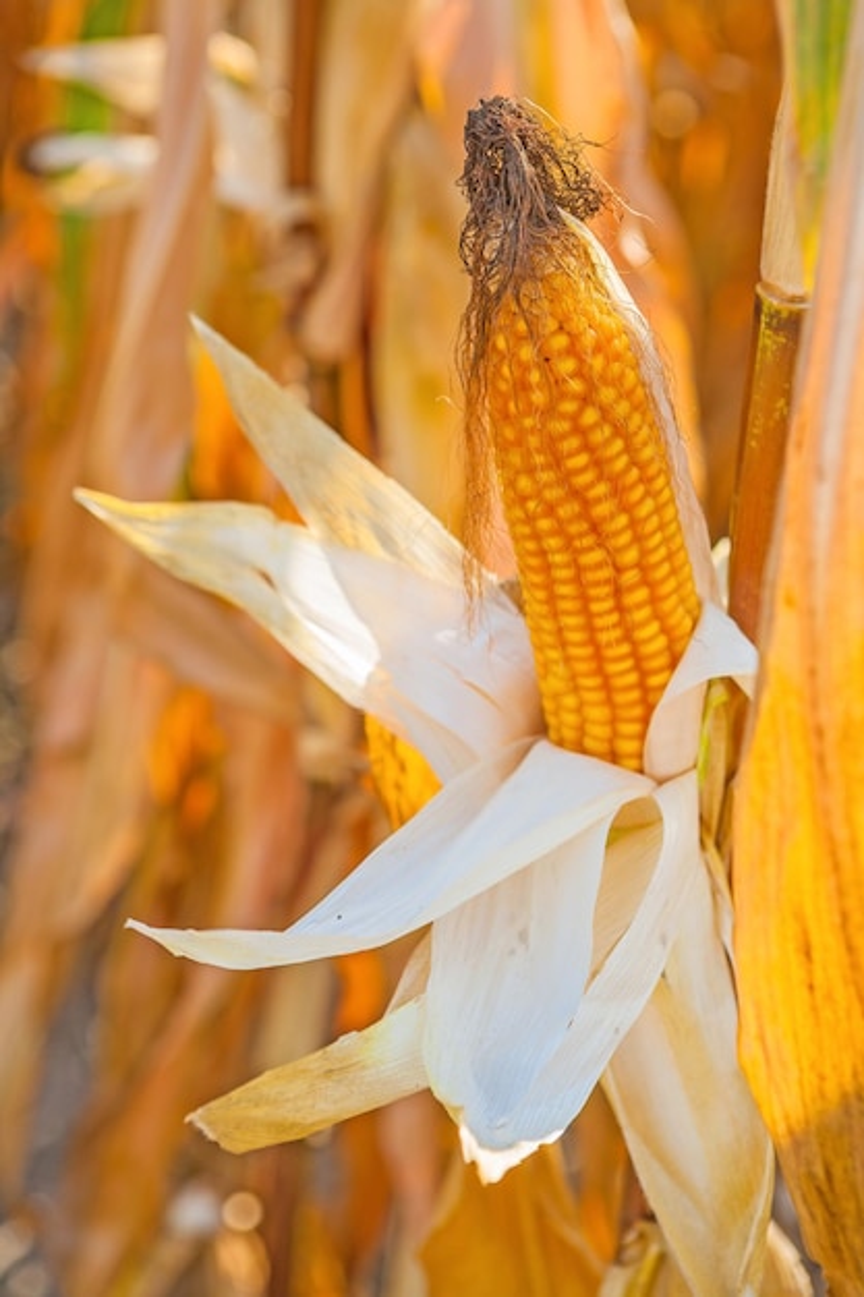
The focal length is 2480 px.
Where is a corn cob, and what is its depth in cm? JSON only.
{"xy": [568, 442], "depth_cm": 63.7}
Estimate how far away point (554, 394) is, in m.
0.631
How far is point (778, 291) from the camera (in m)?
0.646
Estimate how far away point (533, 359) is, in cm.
62.7
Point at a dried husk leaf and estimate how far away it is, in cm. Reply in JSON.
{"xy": [322, 1086], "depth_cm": 65.7}
